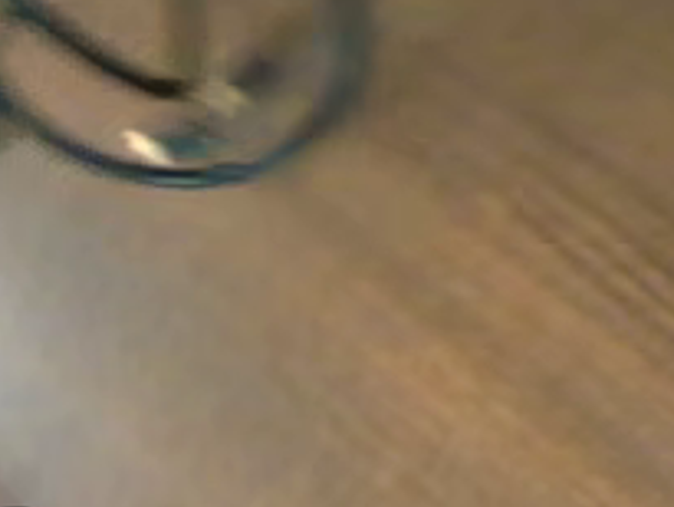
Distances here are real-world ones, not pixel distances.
As the crow flies, the spot at (182, 357) to the spot at (300, 100) is 4.9 in.
The spot at (300, 100) lies at roughly 19.3 in from the camera.
The spot at (192, 209) lies at roughly 19.2 in from the camera.
Taking depth into account, the spot at (192, 209) and the spot at (442, 396) are 5.5 in apart.
The distance between the lens and the spot at (442, 396) is 17.2 in.
The camera sees the spot at (271, 288) at a depth of 18.4 in.
The depth of the spot at (327, 347) is 17.9 in.
